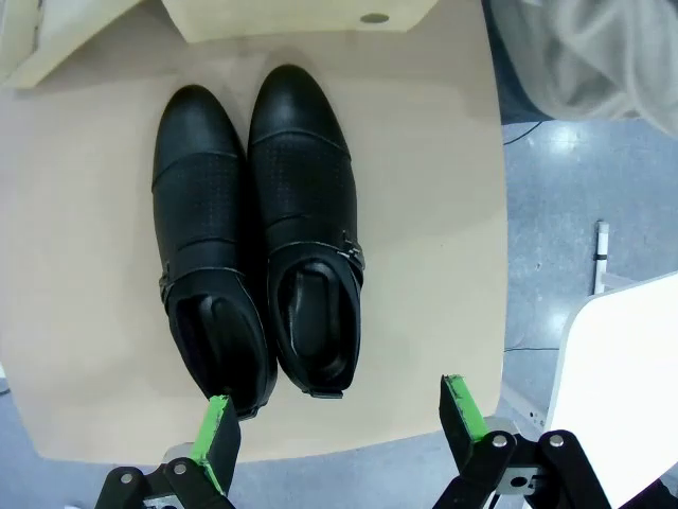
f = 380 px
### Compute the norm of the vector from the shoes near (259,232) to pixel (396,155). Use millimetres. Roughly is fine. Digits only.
155

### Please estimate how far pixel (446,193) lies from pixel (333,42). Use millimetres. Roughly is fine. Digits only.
181

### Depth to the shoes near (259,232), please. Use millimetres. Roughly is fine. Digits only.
279

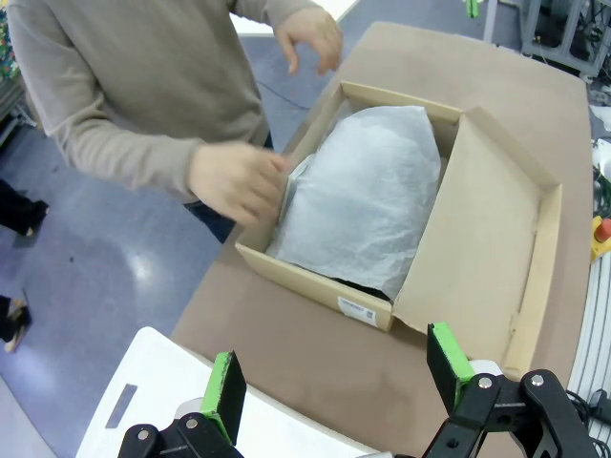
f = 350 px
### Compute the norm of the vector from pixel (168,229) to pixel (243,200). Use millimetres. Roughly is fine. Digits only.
1613

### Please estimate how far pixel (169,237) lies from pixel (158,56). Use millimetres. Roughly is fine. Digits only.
1469

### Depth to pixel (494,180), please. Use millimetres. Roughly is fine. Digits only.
461

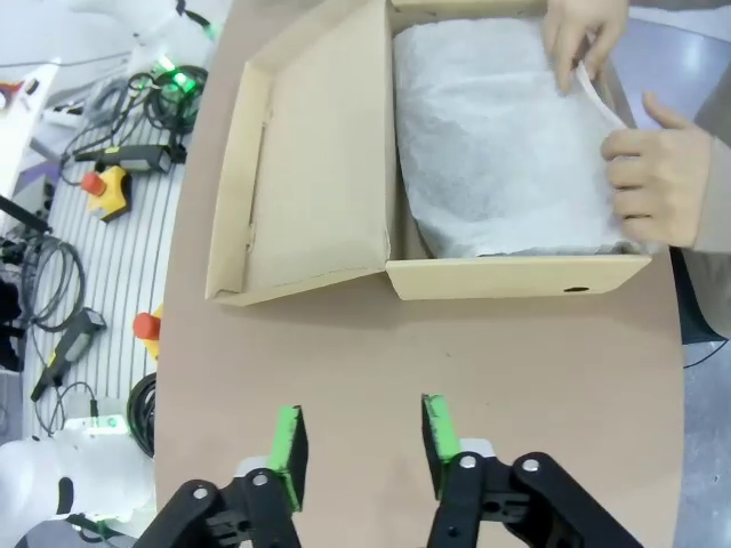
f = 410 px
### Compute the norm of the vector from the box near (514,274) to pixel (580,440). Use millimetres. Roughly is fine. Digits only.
188

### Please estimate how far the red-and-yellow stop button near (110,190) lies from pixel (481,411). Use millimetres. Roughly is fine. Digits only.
715

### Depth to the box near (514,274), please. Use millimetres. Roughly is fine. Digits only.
315

